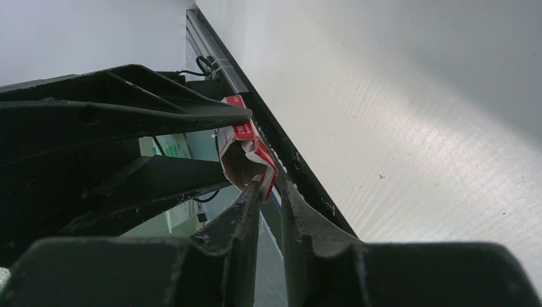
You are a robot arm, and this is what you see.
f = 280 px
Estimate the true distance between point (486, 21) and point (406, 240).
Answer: 15.3 cm
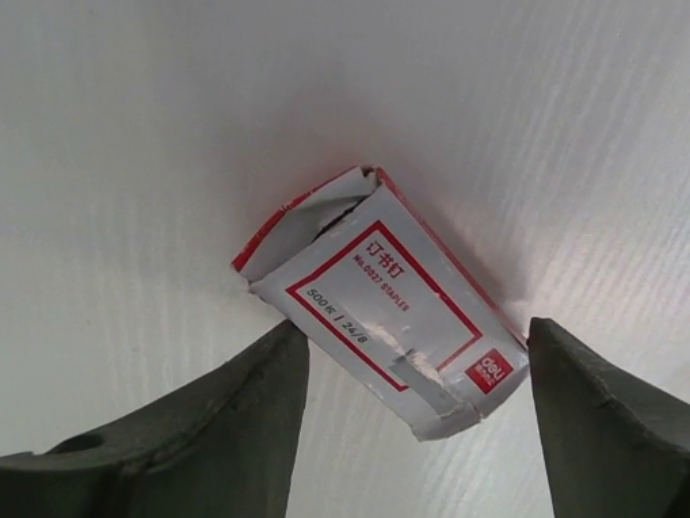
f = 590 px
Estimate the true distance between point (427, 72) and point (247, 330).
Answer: 8.2 cm
